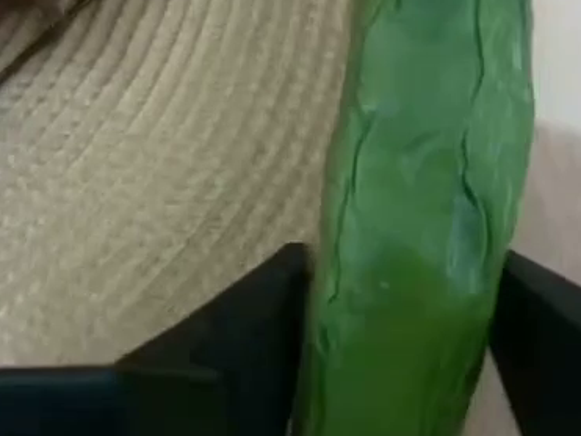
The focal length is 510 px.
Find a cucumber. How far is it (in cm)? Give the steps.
Position in the image: (426, 190)
Opposite edges: (327, 158), (521, 193)
Apparent span = √((521 - 327)² + (193 - 158)²) = 197 px
Actual span ≈ 3.2 cm
Depth = focal length · actual span / apparent span = 510 · 3.2 / 197 = 8.3 cm
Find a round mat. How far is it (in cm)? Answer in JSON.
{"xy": [122, 207], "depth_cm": 11.2}
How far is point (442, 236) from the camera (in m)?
0.08
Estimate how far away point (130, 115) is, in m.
0.12
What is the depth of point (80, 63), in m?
0.12
